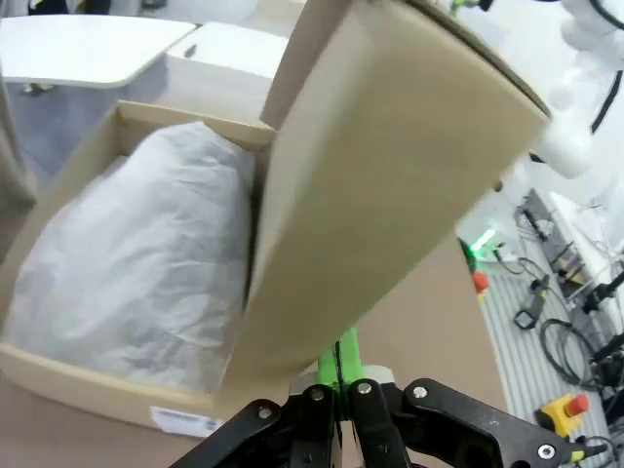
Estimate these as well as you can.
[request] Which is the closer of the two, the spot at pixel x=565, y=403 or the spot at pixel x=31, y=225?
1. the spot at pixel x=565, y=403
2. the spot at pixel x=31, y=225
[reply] 2
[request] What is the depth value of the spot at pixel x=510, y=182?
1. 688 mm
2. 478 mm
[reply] 1
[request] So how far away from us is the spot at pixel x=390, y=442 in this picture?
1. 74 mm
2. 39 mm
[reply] 1
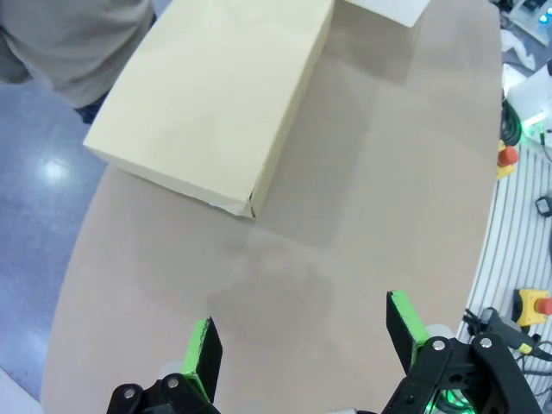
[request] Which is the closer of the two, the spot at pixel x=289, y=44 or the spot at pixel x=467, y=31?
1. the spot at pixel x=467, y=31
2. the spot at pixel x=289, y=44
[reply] 2
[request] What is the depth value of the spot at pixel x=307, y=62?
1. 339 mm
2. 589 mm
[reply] 1
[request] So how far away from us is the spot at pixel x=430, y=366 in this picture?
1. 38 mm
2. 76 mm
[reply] 2
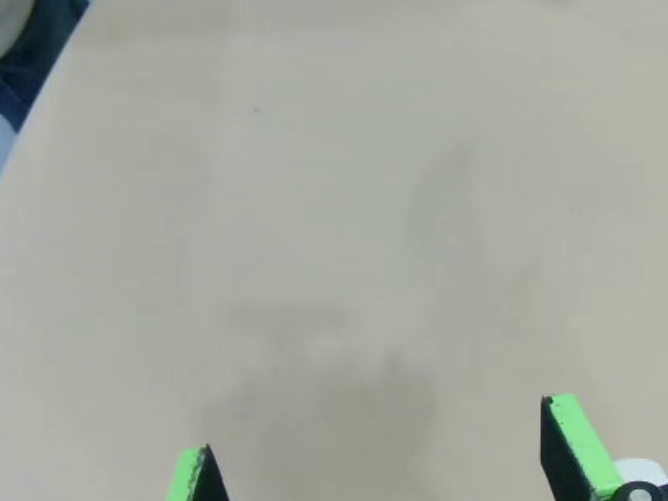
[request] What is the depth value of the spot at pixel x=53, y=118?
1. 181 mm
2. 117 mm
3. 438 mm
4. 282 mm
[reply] 3
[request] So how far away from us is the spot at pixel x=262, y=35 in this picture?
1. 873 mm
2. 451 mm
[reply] 2
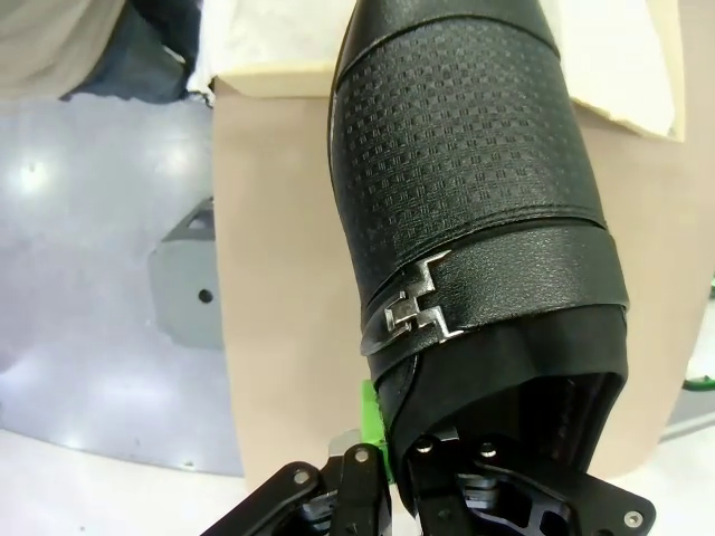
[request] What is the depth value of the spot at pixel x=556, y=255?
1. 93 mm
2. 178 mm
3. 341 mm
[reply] 1
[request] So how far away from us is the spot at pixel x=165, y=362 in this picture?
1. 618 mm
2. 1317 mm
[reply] 2
